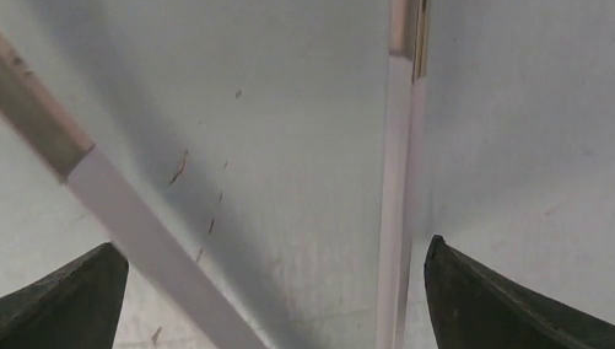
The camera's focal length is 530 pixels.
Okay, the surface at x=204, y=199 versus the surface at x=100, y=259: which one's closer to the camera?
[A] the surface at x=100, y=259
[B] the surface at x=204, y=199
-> [A]
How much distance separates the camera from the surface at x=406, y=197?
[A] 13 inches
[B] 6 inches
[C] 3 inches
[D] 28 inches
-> [B]
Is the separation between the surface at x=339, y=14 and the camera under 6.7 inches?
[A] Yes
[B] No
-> [A]
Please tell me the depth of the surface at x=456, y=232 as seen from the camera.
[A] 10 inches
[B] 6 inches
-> [B]
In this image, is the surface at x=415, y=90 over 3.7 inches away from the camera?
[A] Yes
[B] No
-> [A]
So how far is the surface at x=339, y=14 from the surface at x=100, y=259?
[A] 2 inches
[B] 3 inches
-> [B]
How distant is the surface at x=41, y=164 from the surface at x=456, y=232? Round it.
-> 5 inches.
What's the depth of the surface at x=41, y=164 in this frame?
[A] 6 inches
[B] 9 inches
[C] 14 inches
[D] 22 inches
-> [A]
